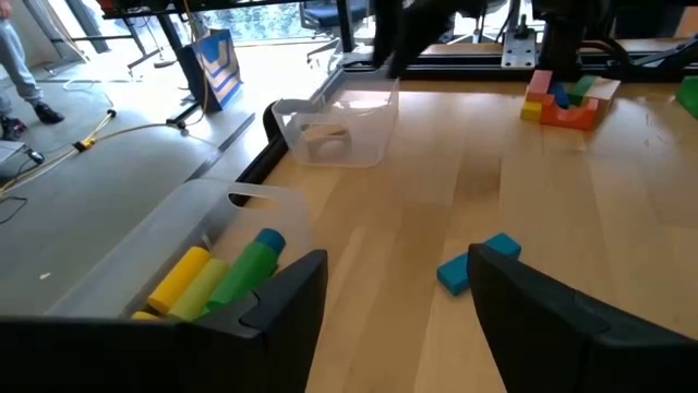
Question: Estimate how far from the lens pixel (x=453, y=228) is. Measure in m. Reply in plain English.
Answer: The camera is separated from pixel (x=453, y=228) by 0.358 metres.

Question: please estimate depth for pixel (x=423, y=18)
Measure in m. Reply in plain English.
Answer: Pixel (x=423, y=18) is at a depth of 0.334 metres.

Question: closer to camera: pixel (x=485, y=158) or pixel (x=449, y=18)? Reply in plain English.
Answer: Comparing pixel (x=485, y=158) and pixel (x=449, y=18), the smaller distance from the camera belongs to pixel (x=449, y=18).

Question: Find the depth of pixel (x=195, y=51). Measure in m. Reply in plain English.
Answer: The distance between the lens and pixel (x=195, y=51) is 2.474 metres.

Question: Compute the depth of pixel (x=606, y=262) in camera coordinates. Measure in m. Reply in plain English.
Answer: In this image, the depth of pixel (x=606, y=262) is roughly 0.304 metres.

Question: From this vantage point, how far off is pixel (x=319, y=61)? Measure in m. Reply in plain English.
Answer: The depth at pixel (x=319, y=61) is 3.133 metres.

